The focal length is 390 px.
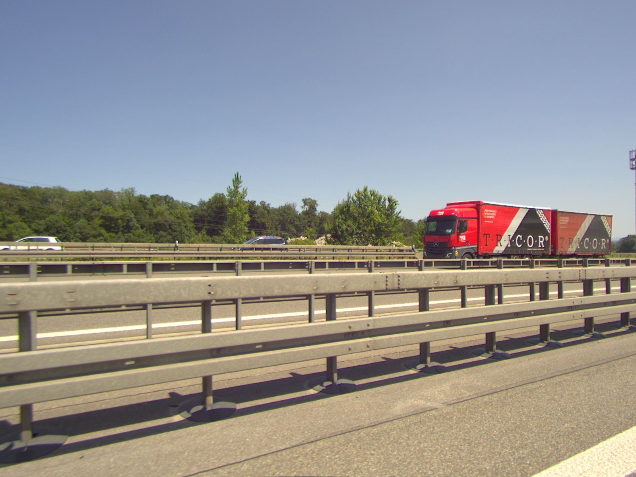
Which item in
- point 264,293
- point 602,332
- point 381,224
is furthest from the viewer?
point 381,224

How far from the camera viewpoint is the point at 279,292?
3.55 metres

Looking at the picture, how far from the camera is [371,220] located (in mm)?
48012

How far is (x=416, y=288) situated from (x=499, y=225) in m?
23.5

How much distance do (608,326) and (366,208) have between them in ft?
132

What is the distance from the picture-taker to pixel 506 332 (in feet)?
21.4

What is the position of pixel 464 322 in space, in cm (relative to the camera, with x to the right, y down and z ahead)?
(169, 94, 458)

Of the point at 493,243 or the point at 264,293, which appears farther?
the point at 493,243

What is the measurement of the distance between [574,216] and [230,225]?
2222 inches

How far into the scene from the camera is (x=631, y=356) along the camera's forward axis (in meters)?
5.40

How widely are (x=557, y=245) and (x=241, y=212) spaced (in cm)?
5742

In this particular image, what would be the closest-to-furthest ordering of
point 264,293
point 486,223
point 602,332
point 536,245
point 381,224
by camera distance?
1. point 264,293
2. point 602,332
3. point 486,223
4. point 536,245
5. point 381,224

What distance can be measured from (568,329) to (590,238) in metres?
30.3

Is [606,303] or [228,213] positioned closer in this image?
[606,303]

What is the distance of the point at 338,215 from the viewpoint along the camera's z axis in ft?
152

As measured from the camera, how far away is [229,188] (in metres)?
75.9

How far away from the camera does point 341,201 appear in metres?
46.7

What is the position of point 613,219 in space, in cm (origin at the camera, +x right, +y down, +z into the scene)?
(2464, -153, 3346)

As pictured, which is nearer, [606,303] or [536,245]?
[606,303]

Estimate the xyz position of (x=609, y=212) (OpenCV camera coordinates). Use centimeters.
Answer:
(2405, -204, 3307)

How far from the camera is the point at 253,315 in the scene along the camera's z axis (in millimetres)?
7751

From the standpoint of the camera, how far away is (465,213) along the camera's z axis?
960 inches

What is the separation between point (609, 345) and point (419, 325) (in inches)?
146
